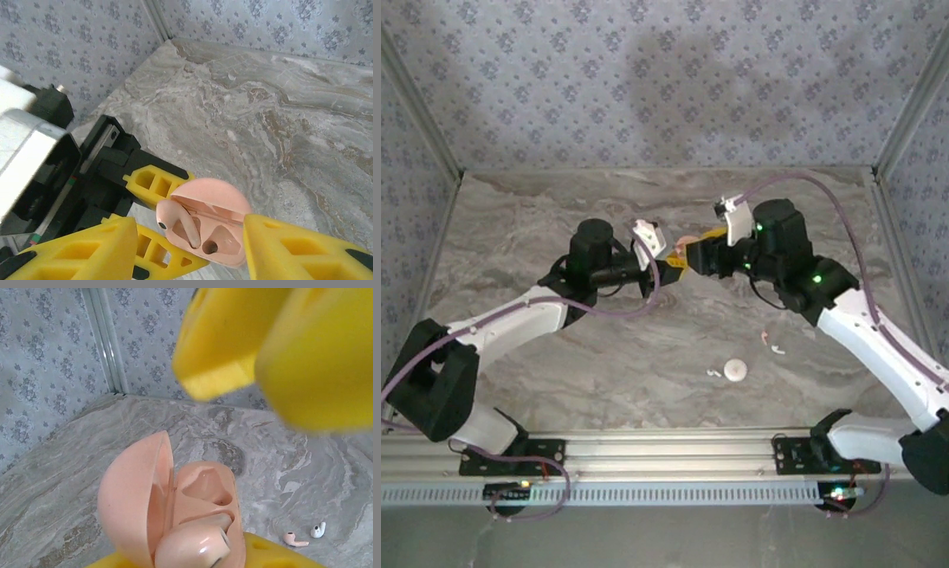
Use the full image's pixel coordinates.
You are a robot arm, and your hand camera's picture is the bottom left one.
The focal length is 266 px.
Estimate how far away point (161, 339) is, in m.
0.649
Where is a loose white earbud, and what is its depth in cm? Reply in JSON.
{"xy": [318, 529], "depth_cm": 35.0}
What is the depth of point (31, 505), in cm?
41.8
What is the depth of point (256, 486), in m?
0.434
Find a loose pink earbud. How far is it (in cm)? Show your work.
Pixel: (292, 542)
Endpoints: (283, 535), (302, 545)
Size in the image = sqrt((302 - 283)^2 + (545 - 535)^2) = 21 px
True size ≈ 2.7 cm
Distance from the camera = focal length * true size / size in the image = 266 * 2.7 / 21 = 34.2 cm
